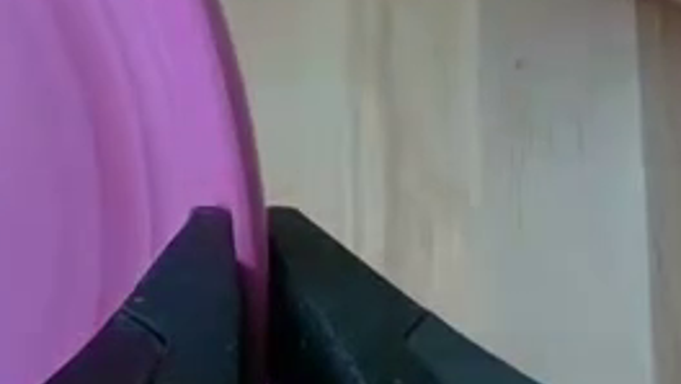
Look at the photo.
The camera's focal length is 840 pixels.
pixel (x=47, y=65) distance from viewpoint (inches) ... 4.8
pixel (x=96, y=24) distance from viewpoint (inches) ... 4.5
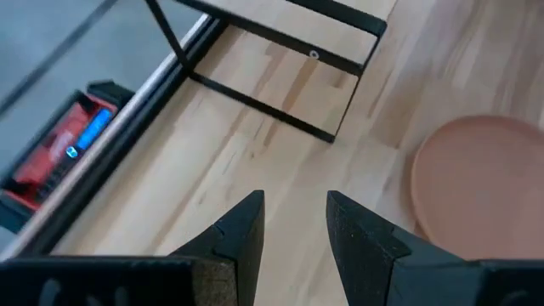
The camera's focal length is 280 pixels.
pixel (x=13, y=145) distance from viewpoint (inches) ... 49.8
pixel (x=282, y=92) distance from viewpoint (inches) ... 13.6
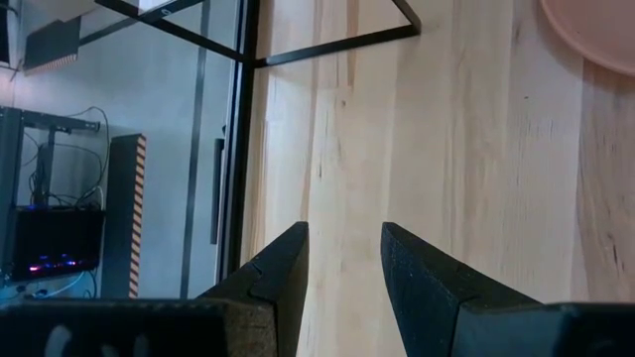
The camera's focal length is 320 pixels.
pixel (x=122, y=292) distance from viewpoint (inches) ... 85.7
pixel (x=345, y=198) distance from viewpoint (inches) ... 12.4
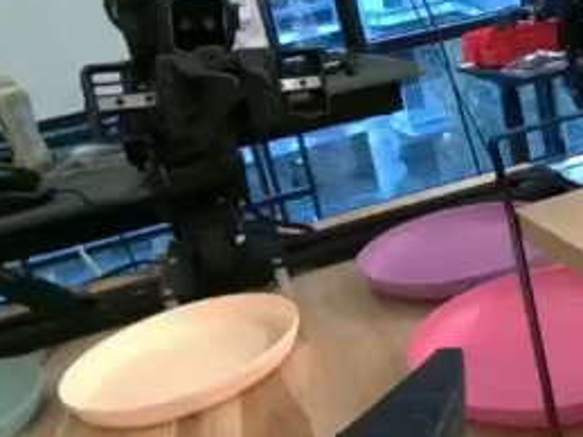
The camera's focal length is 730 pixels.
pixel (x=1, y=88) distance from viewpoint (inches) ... 61.9
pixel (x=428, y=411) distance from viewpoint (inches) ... 3.1
